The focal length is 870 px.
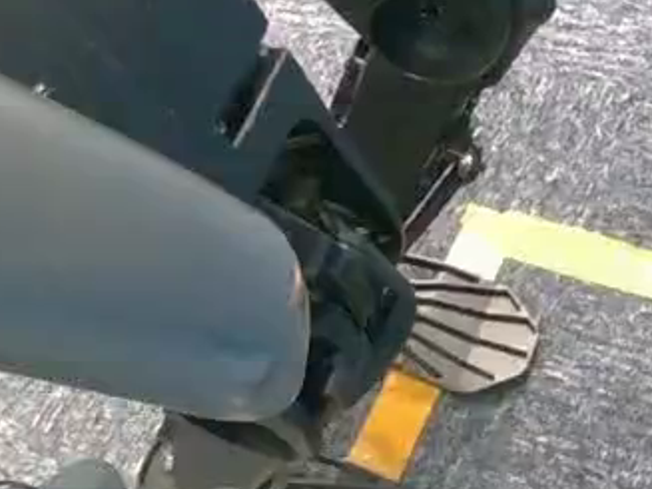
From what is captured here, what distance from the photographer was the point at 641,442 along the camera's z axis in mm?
679

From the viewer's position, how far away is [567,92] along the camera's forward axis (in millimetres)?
812

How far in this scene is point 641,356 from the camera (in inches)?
27.79

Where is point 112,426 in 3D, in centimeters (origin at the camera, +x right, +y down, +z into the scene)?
(-18.9, 16.0, 73.6)

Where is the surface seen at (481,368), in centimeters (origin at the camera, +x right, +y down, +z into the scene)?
(12.2, 10.0, 71.1)

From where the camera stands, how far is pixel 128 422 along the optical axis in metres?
0.738

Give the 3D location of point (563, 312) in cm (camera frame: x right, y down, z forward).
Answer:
(18.8, 5.6, 72.8)

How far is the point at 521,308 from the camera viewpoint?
728mm

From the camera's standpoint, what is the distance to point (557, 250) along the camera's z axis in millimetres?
752

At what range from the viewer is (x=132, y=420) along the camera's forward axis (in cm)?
73.7

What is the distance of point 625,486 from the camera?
0.667 metres

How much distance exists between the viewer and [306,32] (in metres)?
0.905
